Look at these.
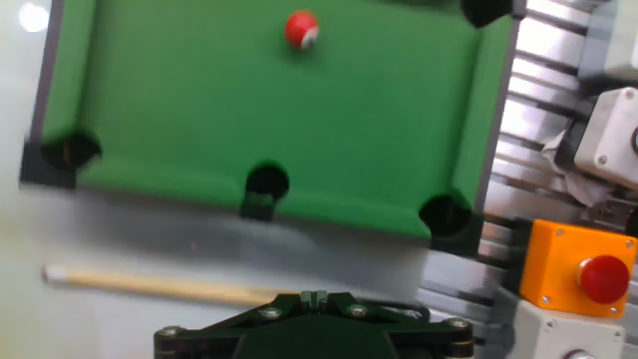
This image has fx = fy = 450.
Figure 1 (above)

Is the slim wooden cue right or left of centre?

left

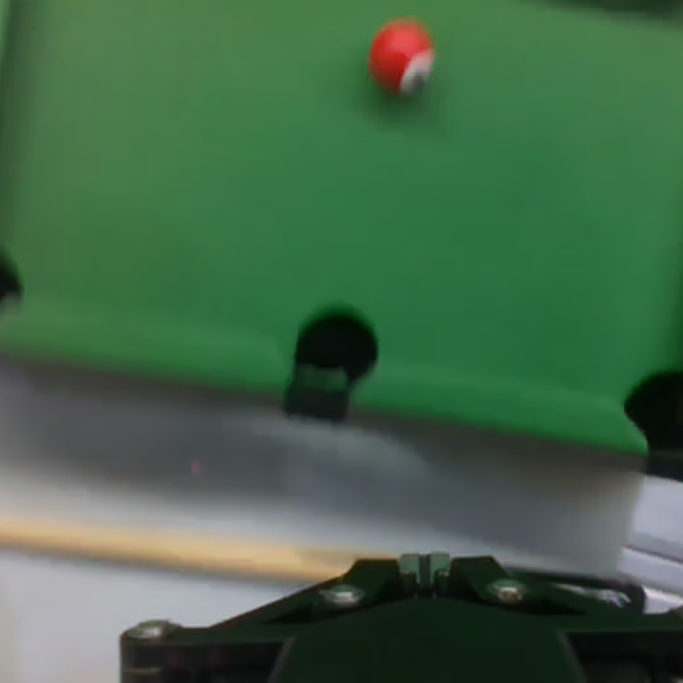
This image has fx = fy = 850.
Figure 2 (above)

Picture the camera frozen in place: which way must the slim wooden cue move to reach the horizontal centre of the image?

right

